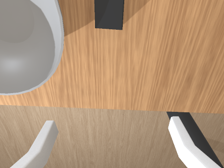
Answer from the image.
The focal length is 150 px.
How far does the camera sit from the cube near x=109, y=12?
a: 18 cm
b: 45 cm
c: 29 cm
a
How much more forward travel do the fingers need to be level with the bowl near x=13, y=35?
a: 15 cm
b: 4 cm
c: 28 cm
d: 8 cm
a
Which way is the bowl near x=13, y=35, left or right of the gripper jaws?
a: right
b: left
b
